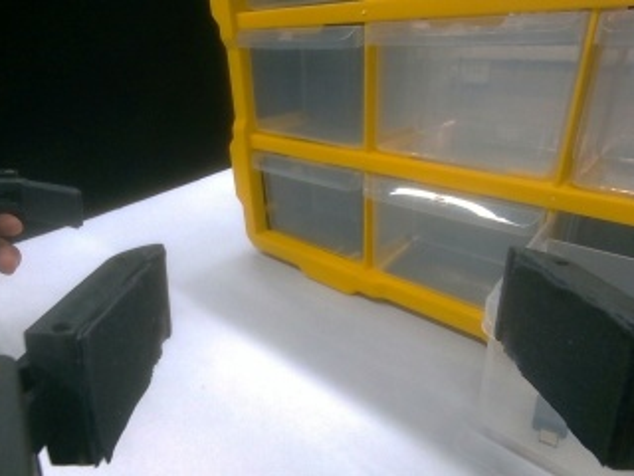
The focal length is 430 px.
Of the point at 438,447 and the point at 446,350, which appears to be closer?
the point at 438,447

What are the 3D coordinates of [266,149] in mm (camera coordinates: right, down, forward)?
(-43, -75, 365)

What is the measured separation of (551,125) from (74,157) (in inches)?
19.99

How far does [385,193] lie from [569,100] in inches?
4.59

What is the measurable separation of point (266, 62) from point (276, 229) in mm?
150

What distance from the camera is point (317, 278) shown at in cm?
37.4

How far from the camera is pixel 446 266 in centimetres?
30.2

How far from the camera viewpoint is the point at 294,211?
1.269 feet

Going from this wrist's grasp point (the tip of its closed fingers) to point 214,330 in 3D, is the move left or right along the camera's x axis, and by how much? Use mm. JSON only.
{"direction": "left", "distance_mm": 80}

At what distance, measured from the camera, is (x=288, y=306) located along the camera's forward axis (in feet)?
1.140

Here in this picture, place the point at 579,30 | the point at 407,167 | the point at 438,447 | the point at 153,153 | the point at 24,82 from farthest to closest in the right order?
1. the point at 153,153
2. the point at 24,82
3. the point at 407,167
4. the point at 438,447
5. the point at 579,30

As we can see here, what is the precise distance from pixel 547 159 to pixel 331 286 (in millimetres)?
189

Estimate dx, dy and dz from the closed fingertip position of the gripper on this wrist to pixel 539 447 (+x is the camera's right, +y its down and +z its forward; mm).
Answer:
(95, 85, 81)

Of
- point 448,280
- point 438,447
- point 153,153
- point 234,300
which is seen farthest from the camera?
point 153,153

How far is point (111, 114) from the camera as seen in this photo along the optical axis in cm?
52.9

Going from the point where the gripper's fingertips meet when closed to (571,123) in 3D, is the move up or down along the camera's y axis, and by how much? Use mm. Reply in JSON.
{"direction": "up", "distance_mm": 63}

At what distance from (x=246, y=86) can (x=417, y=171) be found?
0.547 ft

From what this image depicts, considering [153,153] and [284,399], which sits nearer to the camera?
[284,399]

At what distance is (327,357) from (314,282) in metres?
0.093

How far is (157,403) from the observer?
0.264 metres

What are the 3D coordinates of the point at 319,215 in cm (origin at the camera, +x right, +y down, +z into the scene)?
(0.2, -1.9, 36.7)

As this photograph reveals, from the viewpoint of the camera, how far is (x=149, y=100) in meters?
0.558

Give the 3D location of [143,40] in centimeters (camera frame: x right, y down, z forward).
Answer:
(-22.0, -25.1, 53.3)

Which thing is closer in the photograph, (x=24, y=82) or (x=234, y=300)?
(x=234, y=300)

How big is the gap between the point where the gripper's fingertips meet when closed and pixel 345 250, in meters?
0.249

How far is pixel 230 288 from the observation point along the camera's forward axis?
374 millimetres

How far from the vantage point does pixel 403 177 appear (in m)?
0.289
